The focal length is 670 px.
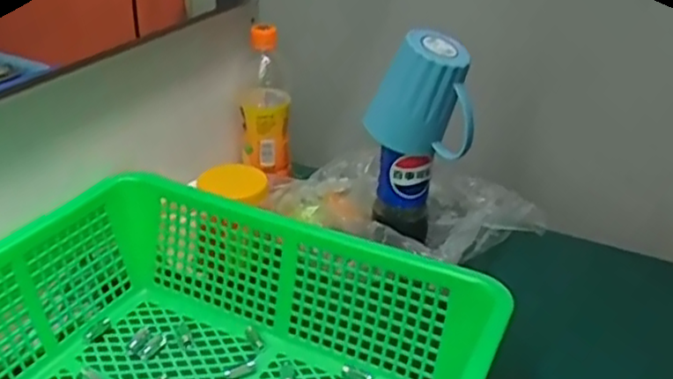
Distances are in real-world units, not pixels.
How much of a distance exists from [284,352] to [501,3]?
66.7 cm

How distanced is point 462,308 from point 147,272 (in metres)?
0.322

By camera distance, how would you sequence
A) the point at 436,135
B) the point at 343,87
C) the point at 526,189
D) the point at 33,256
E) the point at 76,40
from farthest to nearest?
the point at 343,87 → the point at 76,40 → the point at 526,189 → the point at 436,135 → the point at 33,256

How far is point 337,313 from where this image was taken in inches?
23.56

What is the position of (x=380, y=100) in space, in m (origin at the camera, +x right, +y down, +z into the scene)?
(0.045, -0.090, 0.682)

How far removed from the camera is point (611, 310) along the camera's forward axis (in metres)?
0.802

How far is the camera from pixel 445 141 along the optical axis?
702mm

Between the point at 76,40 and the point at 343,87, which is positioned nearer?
the point at 76,40

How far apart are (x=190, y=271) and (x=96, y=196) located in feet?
0.374

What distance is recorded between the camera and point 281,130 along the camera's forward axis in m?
0.818

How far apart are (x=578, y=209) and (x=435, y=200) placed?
0.352 meters

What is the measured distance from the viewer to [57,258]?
0.599 meters

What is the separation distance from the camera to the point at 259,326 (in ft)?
2.076

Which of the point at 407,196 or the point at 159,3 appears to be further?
the point at 159,3

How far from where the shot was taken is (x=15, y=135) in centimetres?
72.0

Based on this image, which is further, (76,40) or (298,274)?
(76,40)

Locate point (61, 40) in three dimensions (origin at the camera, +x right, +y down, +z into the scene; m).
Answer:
(-0.592, -0.321, 1.451)

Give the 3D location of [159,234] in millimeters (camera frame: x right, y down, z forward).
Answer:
(-174, 45, 666)

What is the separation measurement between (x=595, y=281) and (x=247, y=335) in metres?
0.420

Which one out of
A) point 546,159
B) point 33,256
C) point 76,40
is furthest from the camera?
point 76,40

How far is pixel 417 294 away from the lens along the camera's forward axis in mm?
561

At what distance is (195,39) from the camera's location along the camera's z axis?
0.782 metres

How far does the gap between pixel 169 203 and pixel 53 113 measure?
0.669 ft
